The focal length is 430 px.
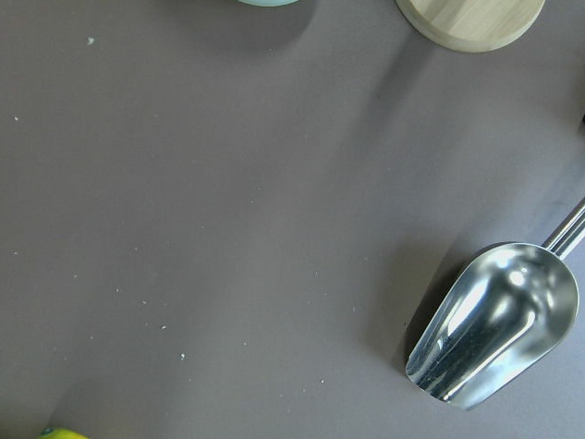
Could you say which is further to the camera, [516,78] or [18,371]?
[516,78]

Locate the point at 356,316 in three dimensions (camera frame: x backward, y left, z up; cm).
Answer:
(-35.6, -5.3, -8.1)

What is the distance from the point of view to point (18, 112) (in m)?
0.326

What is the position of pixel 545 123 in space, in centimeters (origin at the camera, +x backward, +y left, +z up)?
(-38.4, -22.8, 8.7)

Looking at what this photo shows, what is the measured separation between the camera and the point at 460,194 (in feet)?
1.217

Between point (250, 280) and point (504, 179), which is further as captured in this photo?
point (504, 179)

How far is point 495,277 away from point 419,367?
3.78 inches

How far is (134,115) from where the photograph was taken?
33.7 cm

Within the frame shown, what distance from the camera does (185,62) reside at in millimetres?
344

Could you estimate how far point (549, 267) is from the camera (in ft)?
1.101

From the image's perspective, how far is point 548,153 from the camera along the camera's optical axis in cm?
38.3

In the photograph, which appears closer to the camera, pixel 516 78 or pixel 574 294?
pixel 574 294

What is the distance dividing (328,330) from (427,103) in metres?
0.212

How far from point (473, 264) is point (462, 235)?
45 millimetres

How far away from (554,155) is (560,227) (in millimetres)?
82

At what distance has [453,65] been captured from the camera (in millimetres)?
374

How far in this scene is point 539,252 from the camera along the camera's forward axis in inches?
13.13

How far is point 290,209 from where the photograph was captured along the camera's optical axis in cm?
35.1

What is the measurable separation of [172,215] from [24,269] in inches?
4.58

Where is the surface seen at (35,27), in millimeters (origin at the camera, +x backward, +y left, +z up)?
(-330, 199, 149)

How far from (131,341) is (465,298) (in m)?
0.264
